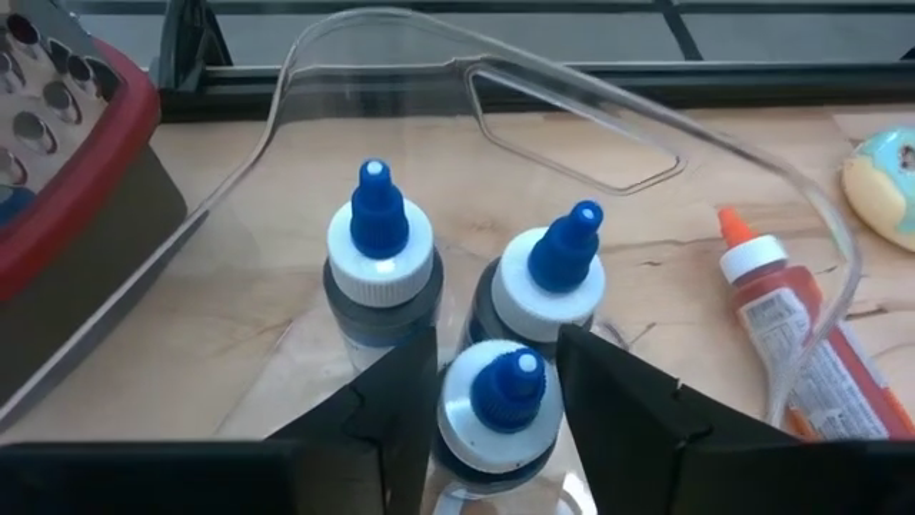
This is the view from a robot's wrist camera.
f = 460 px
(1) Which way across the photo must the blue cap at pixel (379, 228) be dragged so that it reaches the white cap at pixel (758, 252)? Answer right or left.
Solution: right
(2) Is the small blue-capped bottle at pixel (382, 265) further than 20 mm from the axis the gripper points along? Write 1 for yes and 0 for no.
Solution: 1
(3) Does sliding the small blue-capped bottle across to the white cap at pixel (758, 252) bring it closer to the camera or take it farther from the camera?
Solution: farther
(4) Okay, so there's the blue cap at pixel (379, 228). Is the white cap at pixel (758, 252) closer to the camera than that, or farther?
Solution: farther
